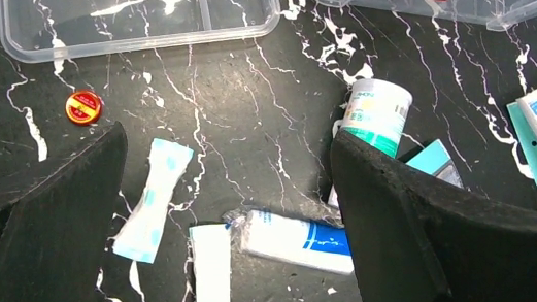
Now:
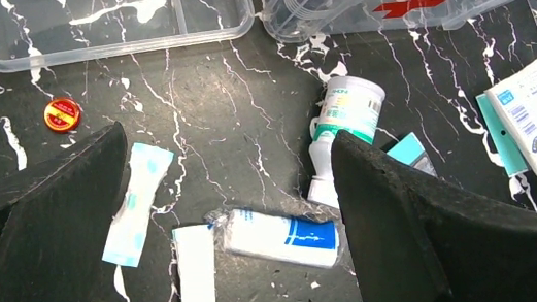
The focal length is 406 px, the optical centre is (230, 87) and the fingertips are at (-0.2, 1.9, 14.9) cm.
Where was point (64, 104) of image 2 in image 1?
[86, 97]
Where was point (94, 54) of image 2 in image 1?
[117, 47]
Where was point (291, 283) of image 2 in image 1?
[307, 288]
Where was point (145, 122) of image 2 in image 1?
[166, 117]
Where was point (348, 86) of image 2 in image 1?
[374, 89]
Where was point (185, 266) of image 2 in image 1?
[200, 265]
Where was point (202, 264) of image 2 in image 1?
[217, 264]
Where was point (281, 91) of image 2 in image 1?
[305, 91]
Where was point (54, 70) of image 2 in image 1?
[76, 62]
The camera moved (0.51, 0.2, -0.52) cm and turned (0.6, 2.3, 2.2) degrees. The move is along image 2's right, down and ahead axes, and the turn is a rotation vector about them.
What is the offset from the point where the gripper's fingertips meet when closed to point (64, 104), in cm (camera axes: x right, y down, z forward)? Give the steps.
Same point in image 1: (86, 97)
Lens distortion: small
Corrected for the turn = (86, 97) rotated by (-0.6, -2.3, -2.2) degrees = (68, 107)
Shift in x = 68 − 64 = 4 px, too small to triangulate
Depth ≈ 29.9 cm
Right of the camera = (x − centre x) × depth ÷ focal length = (64 − 230) × 29.9 ÷ 406 = -12.2 cm
Down from the camera = (y − centre y) × depth ÷ focal length = (104 − 87) × 29.9 ÷ 406 = 1.3 cm
Offset = (right, down, depth) − fingertips = (-12.2, 1.3, 29.9) − (-0.2, 1.9, 14.9) = (-12.0, -0.6, 15.0) cm
Would closing now pinch that exact spot? no
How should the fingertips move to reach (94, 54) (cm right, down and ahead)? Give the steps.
Same point in image 1: (117, 47)
Lens distortion: small
Corrected for the turn = (117, 47) rotated by (-0.6, -2.3, -2.2) degrees = (98, 56)
Shift in x = 98 − 94 = 4 px, too small to triangulate
Depth ≈ 30.0 cm
Right of the camera = (x − centre x) × depth ÷ focal length = (94 − 230) × 30.0 ÷ 406 = -10.0 cm
Down from the camera = (y − centre y) × depth ÷ focal length = (54 − 87) × 30.0 ÷ 406 = -2.4 cm
Offset = (right, down, depth) − fingertips = (-10.0, -2.4, 30.0) − (-0.2, 1.9, 14.9) = (-9.8, -4.3, 15.1) cm
Would closing now pinch that exact spot? no
